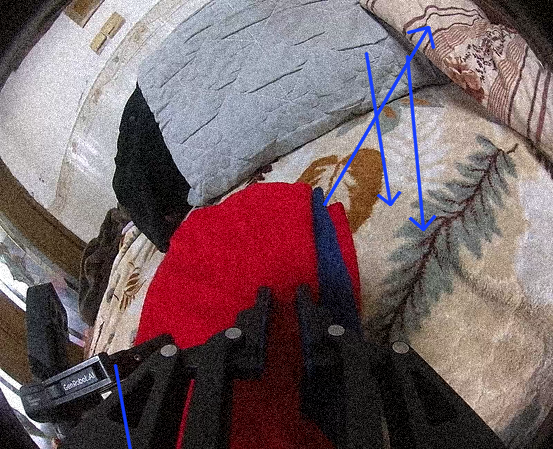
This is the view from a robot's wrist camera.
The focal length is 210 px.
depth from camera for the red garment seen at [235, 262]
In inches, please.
5.9

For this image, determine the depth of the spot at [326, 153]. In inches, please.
9.4

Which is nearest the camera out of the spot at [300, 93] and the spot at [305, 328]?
spot at [305, 328]

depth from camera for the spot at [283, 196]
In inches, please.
6.2

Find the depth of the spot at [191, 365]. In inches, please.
2.5

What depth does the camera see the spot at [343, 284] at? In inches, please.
4.7

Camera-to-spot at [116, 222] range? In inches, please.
23.1

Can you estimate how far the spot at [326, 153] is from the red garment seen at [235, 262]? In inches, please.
6.8

